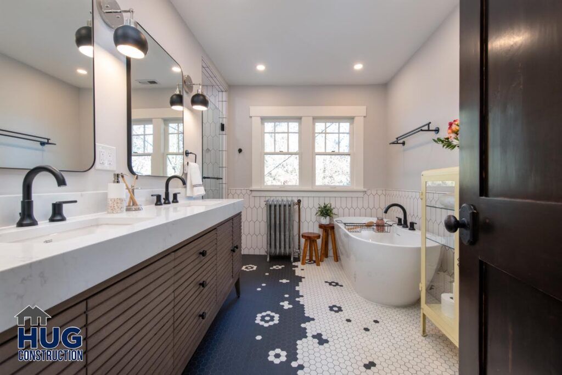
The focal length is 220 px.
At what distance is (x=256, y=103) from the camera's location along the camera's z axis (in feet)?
10.7

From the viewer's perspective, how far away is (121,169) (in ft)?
4.33

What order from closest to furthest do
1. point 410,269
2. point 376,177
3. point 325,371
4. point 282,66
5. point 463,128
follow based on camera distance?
point 463,128 < point 325,371 < point 410,269 < point 282,66 < point 376,177

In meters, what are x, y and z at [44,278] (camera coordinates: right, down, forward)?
(-0.46, 0.18, 0.42)

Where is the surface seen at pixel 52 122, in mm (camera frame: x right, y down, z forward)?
(-983, -282, 927)

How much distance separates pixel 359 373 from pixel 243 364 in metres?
0.67

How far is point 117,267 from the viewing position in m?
0.60

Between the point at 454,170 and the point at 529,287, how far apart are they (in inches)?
40.3

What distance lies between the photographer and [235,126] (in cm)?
326

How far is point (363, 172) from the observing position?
326 centimetres

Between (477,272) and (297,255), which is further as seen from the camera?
(297,255)

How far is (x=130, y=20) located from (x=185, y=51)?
37.7 inches

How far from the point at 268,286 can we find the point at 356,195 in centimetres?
187

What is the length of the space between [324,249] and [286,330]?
154 centimetres

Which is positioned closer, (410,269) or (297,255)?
(410,269)

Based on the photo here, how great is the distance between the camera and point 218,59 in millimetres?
2621

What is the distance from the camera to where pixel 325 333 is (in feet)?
5.09

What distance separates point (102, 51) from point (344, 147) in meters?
2.92

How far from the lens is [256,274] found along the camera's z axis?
8.37 ft

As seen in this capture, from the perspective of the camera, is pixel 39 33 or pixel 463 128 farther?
pixel 39 33

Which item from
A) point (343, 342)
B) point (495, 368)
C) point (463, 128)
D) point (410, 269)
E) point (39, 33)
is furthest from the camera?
point (410, 269)

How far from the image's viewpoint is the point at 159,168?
1681 mm

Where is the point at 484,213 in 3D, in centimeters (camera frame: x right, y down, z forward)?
(54, 7, 57)
